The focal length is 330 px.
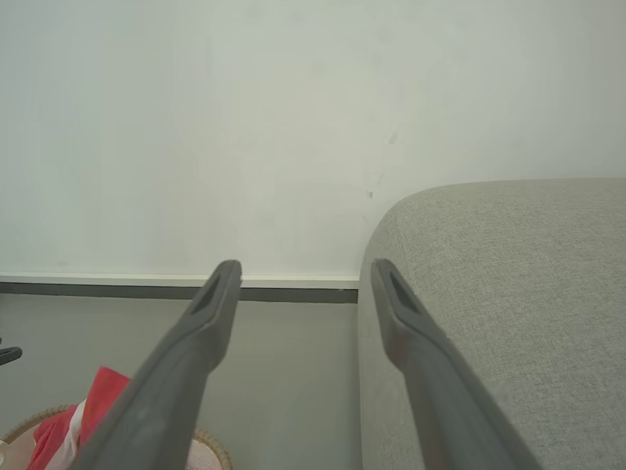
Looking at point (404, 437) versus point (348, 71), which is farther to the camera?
point (348, 71)

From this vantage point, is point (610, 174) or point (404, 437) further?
point (610, 174)

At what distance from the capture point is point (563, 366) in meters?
0.17

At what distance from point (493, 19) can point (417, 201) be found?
0.26 meters

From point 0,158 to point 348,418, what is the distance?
0.79 meters

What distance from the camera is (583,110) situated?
0.46 m

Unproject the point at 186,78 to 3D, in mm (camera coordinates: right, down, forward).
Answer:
(-189, -233, 508)

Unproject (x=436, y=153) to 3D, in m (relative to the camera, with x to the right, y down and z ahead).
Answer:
(0.191, -0.126, 0.516)

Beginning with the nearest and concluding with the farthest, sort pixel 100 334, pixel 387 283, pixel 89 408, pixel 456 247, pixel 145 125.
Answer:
pixel 387 283 < pixel 456 247 < pixel 89 408 < pixel 145 125 < pixel 100 334

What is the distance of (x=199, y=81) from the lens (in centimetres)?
50.8

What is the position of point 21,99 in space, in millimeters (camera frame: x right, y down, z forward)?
(-488, -228, 554)

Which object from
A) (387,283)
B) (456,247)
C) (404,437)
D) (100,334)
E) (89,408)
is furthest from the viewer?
(100,334)

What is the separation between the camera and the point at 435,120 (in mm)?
493

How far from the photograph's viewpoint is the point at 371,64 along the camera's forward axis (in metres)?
0.47

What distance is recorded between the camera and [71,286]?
76.9 cm

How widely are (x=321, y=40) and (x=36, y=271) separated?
809 mm

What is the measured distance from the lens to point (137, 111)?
21.37 inches

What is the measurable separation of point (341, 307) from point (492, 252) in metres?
0.45

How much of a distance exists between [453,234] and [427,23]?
30.2 centimetres

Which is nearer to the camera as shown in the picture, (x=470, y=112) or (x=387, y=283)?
(x=387, y=283)

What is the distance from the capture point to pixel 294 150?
54.1 centimetres

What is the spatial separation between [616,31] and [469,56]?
18.2 centimetres

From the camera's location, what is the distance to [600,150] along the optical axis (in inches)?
18.88
